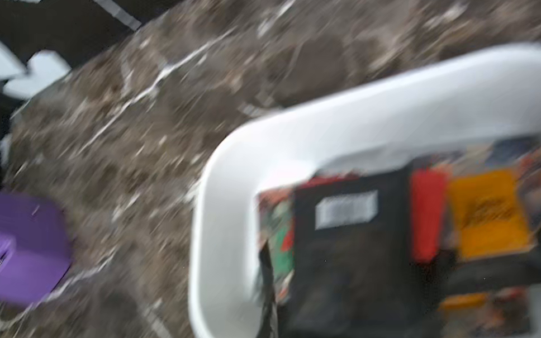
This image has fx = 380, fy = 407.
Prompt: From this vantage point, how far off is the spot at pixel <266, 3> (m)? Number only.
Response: 0.419

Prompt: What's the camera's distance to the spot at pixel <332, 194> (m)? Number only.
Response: 0.251

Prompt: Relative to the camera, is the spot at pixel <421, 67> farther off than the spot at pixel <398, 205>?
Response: Yep

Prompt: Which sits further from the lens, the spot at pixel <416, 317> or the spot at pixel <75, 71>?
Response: spot at pixel <75, 71>

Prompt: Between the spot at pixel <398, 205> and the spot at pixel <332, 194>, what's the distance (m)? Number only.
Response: 0.043

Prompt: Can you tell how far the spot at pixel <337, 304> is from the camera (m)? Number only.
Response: 0.220

